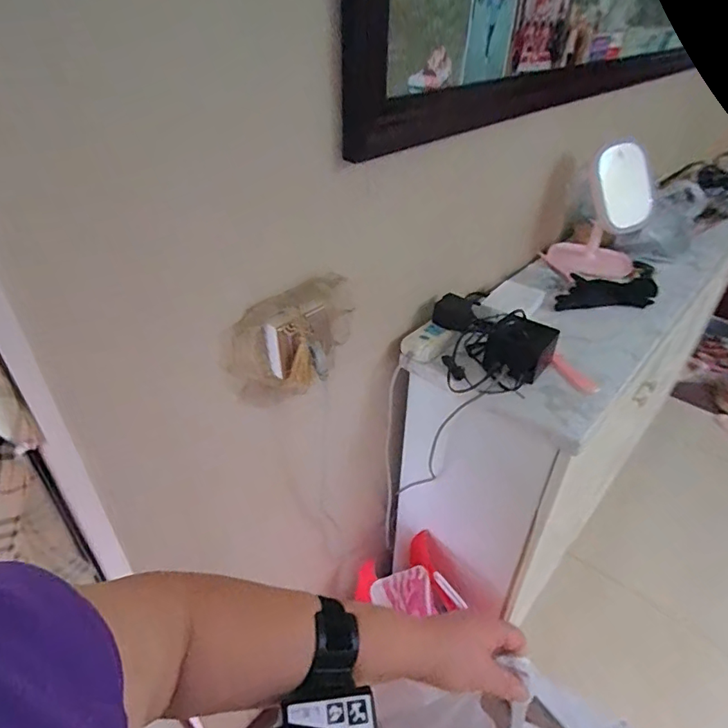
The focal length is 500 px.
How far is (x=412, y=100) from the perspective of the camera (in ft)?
2.294

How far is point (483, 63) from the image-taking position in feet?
2.529

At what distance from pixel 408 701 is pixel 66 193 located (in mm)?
588

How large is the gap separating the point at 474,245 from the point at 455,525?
0.593 m

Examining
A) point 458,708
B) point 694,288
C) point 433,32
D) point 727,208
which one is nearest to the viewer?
point 458,708

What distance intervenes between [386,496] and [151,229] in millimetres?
794

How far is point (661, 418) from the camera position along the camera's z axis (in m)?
1.876

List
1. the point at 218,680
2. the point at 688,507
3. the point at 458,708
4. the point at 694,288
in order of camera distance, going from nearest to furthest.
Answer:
the point at 218,680 < the point at 458,708 < the point at 694,288 < the point at 688,507

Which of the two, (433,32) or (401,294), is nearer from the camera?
(433,32)

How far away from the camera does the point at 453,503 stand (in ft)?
3.538

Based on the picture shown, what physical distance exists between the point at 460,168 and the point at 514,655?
0.680 metres

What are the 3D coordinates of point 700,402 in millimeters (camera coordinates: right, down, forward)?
(1223, 139, 1815)

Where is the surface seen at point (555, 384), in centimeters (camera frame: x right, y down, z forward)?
(31.7, 3.4, 82.9)

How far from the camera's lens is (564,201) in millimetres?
1205

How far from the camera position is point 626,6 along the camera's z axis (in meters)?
1.017

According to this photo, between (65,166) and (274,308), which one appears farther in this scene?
(274,308)

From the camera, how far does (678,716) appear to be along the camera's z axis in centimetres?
120.5

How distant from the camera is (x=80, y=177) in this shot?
16.48 inches

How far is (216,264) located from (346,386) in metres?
0.343

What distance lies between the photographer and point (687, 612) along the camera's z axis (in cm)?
129.7

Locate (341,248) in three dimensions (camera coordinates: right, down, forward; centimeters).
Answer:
(-3.0, -15.5, 67.1)

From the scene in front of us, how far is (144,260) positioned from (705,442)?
6.574ft

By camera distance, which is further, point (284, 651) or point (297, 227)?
point (297, 227)
